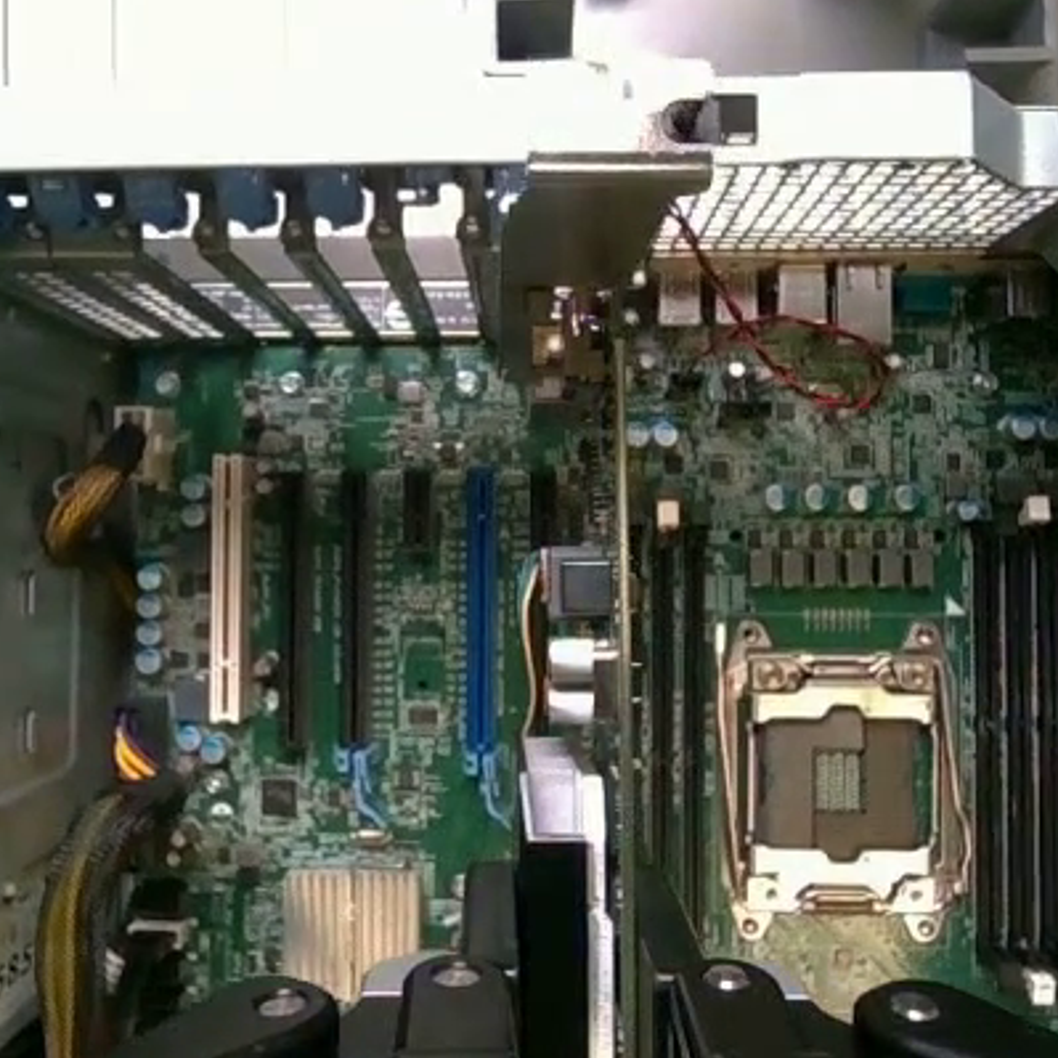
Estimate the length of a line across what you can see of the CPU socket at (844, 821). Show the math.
Actual size ≈ 8.3 cm
Edge pixels: (844, 653), (844, 913)
Size in the image = 913 - 653 = 260 px
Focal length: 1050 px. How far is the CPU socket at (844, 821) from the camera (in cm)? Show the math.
Depth = focal length * actual size / size in the image = 1050 * 8.3 / 260 = 33.5 cm
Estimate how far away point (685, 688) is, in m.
0.34
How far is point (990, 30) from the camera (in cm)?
34.3
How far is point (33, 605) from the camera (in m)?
0.30
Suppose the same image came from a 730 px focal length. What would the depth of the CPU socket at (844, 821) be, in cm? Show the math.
Depth = focal length * actual size / size in the image = 730 * 8.3 / 260 = 23.3 cm
